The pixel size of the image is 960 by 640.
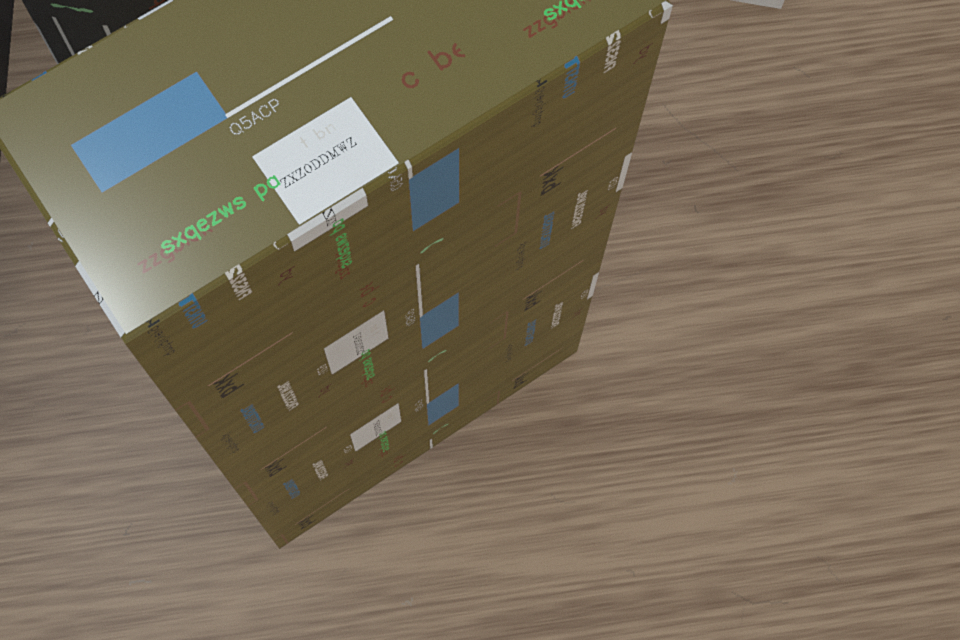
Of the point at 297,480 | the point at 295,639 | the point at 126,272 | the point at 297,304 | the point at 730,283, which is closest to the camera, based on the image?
the point at 126,272

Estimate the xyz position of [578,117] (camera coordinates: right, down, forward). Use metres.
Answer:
(0.015, -0.030, 0.214)

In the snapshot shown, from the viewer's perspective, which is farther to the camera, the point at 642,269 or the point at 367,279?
the point at 642,269

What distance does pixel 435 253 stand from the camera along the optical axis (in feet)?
0.745

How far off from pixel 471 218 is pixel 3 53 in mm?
202

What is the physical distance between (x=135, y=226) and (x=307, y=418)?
82mm

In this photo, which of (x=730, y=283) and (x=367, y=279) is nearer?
(x=367, y=279)

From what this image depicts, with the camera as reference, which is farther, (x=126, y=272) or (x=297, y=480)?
(x=297, y=480)

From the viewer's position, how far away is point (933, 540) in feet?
1.133

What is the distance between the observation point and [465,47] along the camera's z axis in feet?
0.641

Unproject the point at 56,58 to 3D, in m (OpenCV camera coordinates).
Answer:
(-0.099, -0.061, 0.340)

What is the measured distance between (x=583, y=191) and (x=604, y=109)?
1.21 inches

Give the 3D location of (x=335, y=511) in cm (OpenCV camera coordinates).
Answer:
(-3.4, 4.5, 34.4)

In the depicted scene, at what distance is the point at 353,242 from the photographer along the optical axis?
0.201 meters

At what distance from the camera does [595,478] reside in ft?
1.144

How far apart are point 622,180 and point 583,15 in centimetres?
6.2

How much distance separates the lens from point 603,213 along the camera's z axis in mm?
266

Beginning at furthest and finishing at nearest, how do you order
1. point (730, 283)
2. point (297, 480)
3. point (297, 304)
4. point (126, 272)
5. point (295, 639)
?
1. point (730, 283)
2. point (295, 639)
3. point (297, 480)
4. point (297, 304)
5. point (126, 272)

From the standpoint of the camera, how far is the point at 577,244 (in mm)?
273

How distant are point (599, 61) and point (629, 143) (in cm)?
4.1

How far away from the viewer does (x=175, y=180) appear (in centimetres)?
18.9

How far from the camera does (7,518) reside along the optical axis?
13.54 inches

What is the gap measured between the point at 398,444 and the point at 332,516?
0.033 m
